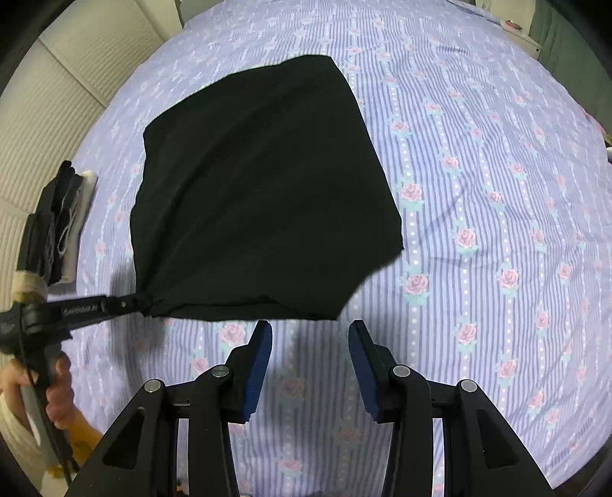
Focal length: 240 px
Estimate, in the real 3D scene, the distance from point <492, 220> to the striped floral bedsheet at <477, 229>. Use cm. ~2.2cm
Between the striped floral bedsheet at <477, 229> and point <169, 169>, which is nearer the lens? The striped floral bedsheet at <477, 229>
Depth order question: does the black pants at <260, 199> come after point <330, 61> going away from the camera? No
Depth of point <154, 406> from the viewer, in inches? ~2.1in
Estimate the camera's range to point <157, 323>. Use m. ~0.201m
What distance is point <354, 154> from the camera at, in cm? ~17.7cm
